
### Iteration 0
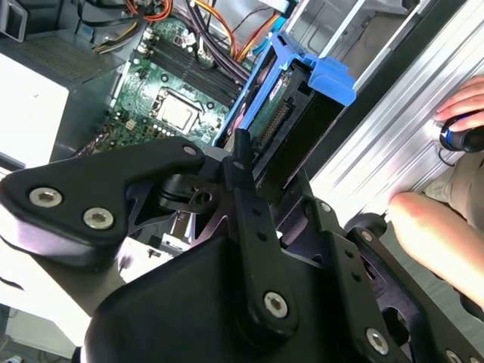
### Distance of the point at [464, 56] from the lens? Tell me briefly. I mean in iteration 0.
Close to 40.8 centimeters.

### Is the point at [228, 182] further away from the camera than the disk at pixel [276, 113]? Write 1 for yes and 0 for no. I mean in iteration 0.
0


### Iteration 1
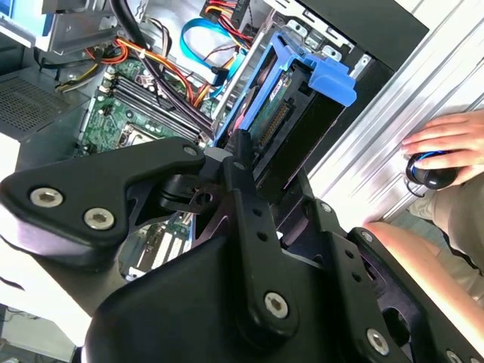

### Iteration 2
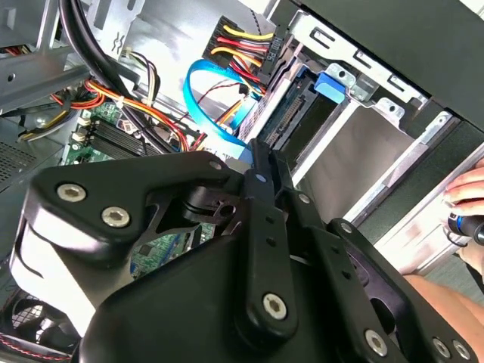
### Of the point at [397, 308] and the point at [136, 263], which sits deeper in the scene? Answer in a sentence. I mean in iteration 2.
The point at [136, 263] is the farther one.

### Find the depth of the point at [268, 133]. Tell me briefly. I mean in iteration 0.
Somewhere near 13.6 centimeters.

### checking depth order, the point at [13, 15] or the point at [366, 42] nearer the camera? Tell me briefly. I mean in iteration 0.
the point at [13, 15]

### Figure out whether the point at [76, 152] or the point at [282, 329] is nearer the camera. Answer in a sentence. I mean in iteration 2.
The point at [282, 329] is closer to the camera.

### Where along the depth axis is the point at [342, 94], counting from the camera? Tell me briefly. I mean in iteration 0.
About 11.7 centimeters from the camera.

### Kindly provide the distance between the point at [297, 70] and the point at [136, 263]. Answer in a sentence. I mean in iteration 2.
I get 36.5 centimeters.

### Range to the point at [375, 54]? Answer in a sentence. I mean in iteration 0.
The point at [375, 54] sits about 31.6 centimeters away.

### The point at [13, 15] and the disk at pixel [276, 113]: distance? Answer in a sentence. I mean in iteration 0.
It comes to 28.3 centimeters.

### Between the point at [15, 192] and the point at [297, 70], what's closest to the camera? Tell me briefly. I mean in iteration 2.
Looks like the point at [297, 70].

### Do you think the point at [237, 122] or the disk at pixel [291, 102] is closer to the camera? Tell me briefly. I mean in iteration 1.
The disk at pixel [291, 102].

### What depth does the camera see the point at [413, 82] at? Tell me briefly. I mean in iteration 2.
14.7 centimeters.

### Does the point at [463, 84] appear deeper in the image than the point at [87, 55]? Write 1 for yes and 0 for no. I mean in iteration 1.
1

